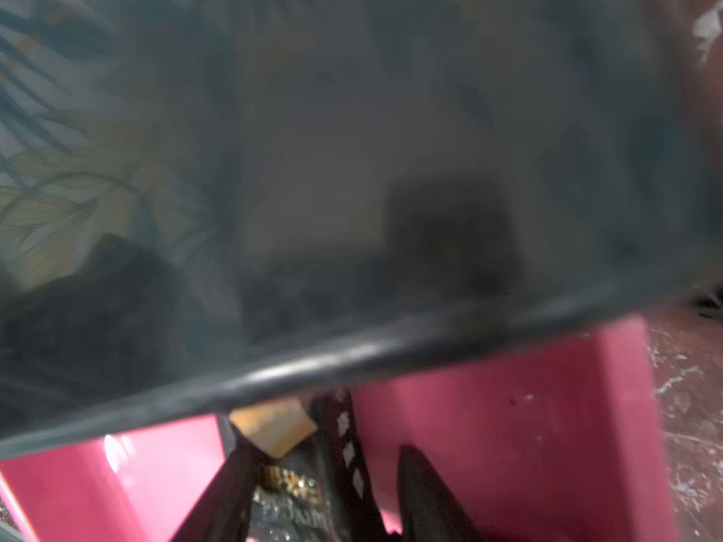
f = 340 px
| camera range to pixel x=25, y=483 | 0.102 m. |
| pixel x=111, y=442 depth from viewpoint | 0.123 m. |
| viewer distance to pixel x=320, y=452 | 0.081 m. |
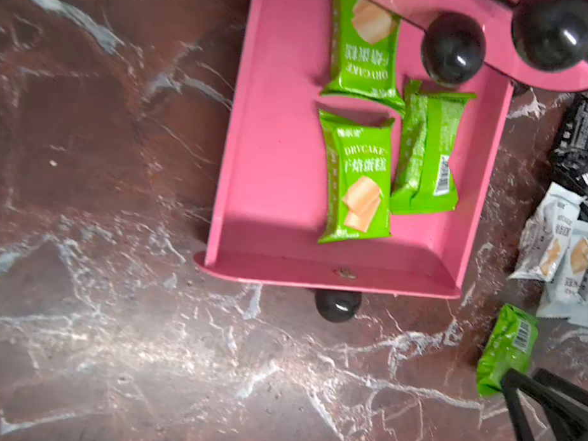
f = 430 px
| camera range to pixel x=271, y=30 | 0.243 m. |
| pixel x=211, y=289 depth from viewpoint | 0.275 m. |
| viewer distance to pixel x=30, y=408 | 0.258 m. |
